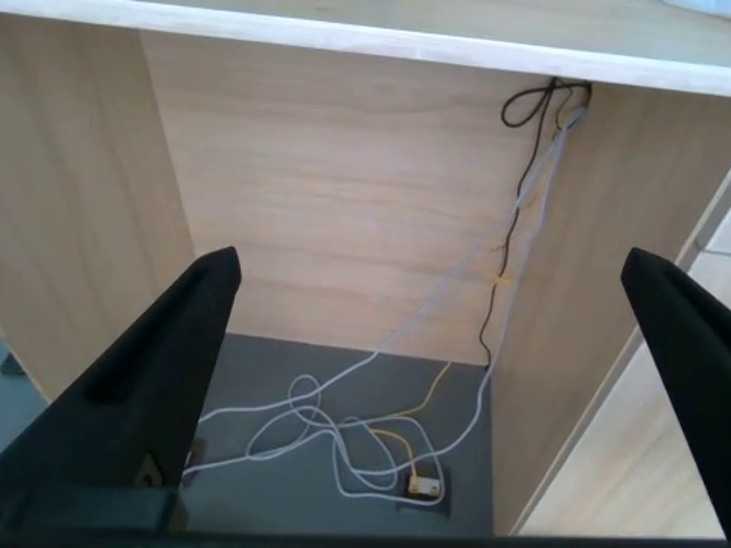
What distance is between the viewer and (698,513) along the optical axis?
2.431 ft

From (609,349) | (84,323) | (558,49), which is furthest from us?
(84,323)

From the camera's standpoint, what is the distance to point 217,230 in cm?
116.0

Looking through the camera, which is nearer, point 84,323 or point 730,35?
point 730,35

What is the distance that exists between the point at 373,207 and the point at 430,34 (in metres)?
0.718

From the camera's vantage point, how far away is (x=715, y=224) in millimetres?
407

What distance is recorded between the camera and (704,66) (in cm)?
32.0

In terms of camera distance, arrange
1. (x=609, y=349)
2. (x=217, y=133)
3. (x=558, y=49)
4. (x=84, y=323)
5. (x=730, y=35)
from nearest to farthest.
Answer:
(x=558, y=49) < (x=730, y=35) < (x=609, y=349) < (x=84, y=323) < (x=217, y=133)

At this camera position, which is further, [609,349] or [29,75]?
[29,75]

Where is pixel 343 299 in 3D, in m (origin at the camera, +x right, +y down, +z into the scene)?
(-0.049, 0.062, 1.247)

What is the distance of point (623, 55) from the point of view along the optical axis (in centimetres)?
32.6

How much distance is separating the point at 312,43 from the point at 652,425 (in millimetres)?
568

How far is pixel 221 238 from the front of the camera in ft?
3.863

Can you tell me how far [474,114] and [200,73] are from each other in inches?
19.01

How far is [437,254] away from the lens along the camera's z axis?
43.87 inches

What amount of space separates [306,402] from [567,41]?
1.059 m

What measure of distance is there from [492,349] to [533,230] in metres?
0.364

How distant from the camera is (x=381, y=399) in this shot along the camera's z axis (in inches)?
49.14

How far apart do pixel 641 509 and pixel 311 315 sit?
32.44 inches

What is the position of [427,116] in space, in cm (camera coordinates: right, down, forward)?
(11.2, -27.8, 91.0)

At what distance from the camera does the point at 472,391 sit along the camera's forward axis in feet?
4.132

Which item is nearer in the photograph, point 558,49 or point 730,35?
point 558,49

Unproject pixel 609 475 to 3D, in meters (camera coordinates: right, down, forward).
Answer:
(0.344, 0.284, 0.696)
